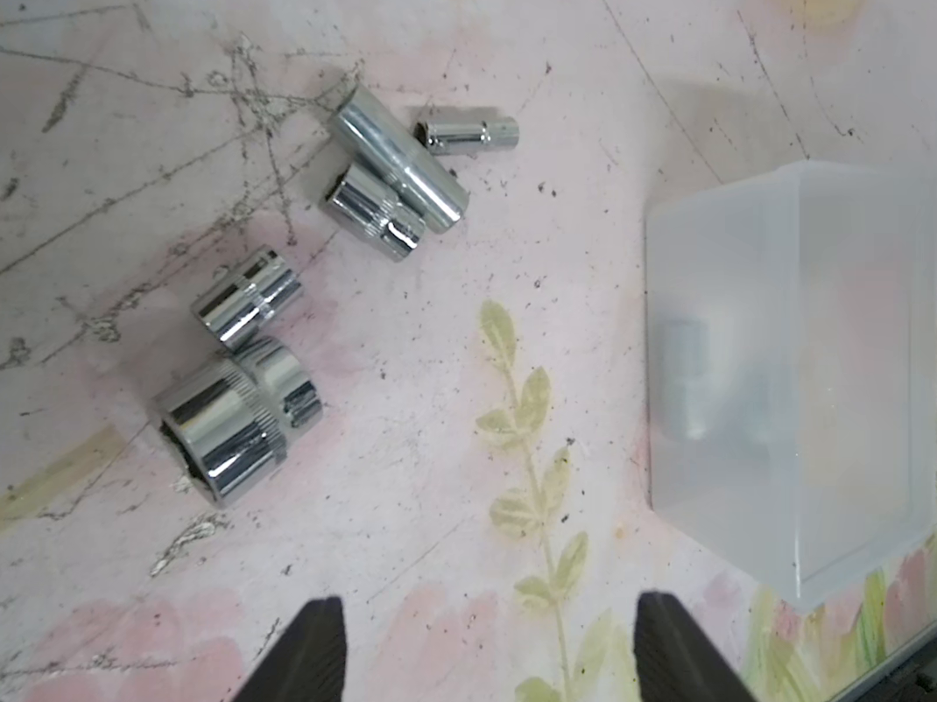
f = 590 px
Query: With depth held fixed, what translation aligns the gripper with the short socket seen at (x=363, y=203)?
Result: left: 3.6 cm, then up: 3.4 cm
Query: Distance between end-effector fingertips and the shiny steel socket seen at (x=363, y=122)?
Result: 13.0 cm
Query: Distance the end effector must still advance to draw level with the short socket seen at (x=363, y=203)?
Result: 10.2 cm
